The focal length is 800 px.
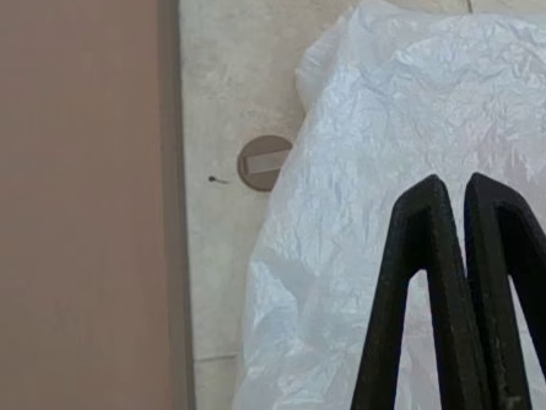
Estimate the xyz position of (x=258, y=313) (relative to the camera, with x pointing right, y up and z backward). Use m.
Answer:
(-0.009, -0.081, -0.606)

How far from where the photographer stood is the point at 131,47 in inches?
26.52

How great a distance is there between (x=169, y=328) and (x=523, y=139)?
1.052ft

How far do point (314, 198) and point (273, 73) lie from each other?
21.5 cm

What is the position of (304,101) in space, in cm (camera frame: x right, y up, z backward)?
(3.0, 9.2, -71.6)

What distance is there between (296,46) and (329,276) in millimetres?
293

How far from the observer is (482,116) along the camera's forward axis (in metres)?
0.652

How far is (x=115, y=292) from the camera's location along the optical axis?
0.545m

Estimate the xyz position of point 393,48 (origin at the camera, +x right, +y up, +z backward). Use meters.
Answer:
(0.104, 0.133, -0.680)

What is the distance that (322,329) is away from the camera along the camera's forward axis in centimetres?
60.8

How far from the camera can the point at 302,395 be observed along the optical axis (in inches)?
23.14

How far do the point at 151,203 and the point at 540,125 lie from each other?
320mm

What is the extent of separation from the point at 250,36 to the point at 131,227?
303 millimetres

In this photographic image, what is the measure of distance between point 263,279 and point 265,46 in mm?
298

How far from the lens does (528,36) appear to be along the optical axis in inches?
26.31

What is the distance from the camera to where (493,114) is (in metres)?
0.650

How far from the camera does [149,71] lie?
70.5 centimetres

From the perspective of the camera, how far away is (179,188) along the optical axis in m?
0.733
